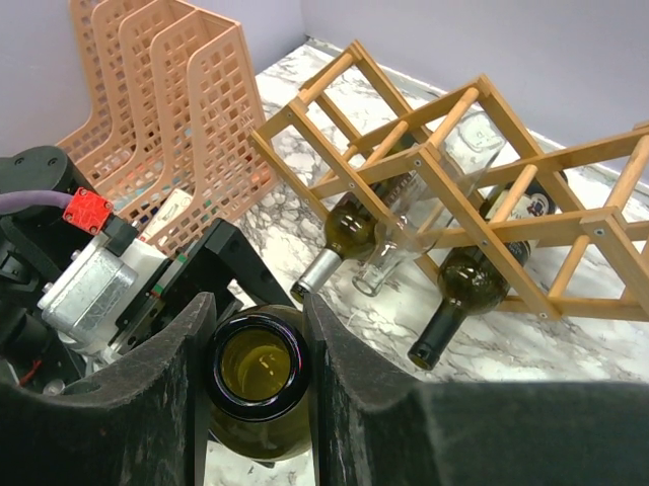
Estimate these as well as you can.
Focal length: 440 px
Relative to the jaws, the side-to-side position of the dark green bottle at column 350, row 223 is 9.1 centimetres to the right.
The distance separating the wine bottle at column 472, row 282 from the fingertips is 37.5 centimetres.
The lateral move that lines the hand up with the wooden wine rack at column 576, row 228 is 24.1 centimetres to the right.
Counting only the direction the gripper points, the wooden wine rack at column 576, row 228 is ahead of the jaw tips by 15.0 centimetres.
Along where the gripper points, the separation between its tips and the dark green bottle at column 350, row 223 is 28.1 centimetres.
